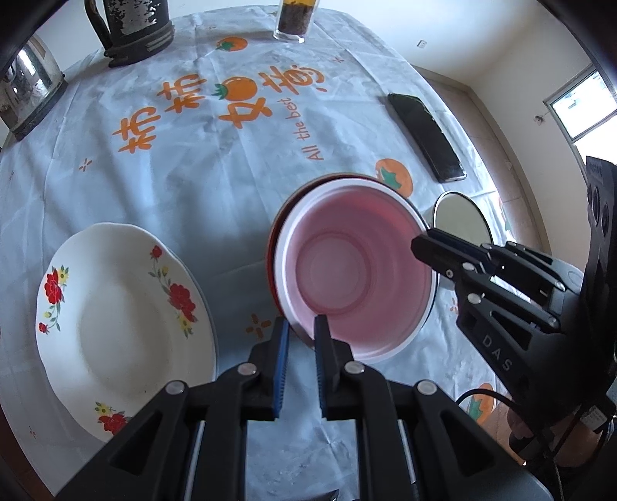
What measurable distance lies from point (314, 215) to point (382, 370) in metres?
0.15

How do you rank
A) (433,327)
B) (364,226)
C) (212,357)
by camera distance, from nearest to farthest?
(212,357) → (364,226) → (433,327)

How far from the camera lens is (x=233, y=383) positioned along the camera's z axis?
0.225 ft

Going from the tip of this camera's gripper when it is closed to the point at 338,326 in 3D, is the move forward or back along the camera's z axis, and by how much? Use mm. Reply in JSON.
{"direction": "forward", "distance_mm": 34}

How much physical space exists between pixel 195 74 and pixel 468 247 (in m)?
0.36

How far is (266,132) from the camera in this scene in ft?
0.71

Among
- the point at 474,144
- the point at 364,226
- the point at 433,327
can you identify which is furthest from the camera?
the point at 474,144

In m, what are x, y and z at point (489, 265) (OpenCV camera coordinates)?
(0.120, 0.001, 0.115)

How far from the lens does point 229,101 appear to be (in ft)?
0.71

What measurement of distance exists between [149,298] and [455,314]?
30.4 centimetres

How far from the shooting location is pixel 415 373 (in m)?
0.20

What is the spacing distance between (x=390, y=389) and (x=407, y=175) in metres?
0.25

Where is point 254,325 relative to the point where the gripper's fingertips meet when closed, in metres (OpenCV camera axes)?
(-0.037, 0.014, 0.050)

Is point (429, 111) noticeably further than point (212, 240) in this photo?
Yes

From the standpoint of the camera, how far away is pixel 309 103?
0.24m

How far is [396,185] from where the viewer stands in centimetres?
23.9

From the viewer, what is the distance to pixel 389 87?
0.933 feet

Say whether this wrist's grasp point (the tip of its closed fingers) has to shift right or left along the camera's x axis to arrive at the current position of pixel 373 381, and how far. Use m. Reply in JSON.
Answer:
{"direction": "right", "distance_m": 0.024}

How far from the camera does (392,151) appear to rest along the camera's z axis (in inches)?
9.83

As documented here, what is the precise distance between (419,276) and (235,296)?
0.14 metres

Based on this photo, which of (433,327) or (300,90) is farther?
(300,90)

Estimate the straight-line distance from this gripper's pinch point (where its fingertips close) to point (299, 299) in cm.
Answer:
2.1

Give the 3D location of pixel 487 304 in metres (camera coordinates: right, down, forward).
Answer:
(0.087, 0.019, 0.084)

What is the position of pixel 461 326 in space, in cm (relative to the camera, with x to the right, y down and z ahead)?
(7.8, 3.1, 9.3)

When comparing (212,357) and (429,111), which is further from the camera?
(429,111)

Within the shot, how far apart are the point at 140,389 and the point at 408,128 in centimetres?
42.3

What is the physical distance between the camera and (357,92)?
263 mm
